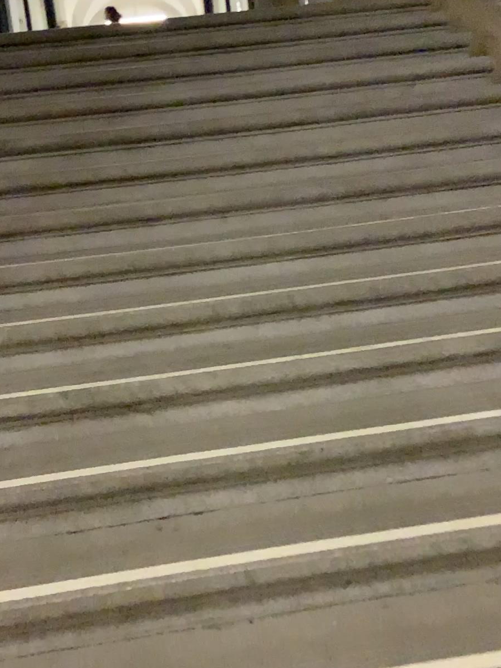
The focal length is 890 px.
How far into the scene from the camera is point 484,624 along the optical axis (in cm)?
193

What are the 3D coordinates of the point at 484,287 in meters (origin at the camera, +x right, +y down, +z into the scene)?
(0.78, -0.15, 2.95)

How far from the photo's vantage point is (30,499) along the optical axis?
229 cm

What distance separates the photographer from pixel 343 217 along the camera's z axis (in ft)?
11.2

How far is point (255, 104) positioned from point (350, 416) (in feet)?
7.16

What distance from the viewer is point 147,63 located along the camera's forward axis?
476cm

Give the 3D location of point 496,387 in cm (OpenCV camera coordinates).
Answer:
(71, 15, 252)

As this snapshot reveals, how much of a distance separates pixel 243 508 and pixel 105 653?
1.63 feet

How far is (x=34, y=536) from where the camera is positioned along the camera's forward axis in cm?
218

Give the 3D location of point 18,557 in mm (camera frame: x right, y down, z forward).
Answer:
(-559, 540, 2129)

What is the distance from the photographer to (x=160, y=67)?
469 centimetres

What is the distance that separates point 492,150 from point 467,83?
680 millimetres

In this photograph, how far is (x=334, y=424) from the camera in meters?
2.47

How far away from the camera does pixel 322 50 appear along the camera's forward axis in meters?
4.65

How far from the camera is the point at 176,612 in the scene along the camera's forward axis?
6.59 feet

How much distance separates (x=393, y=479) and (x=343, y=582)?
350 mm
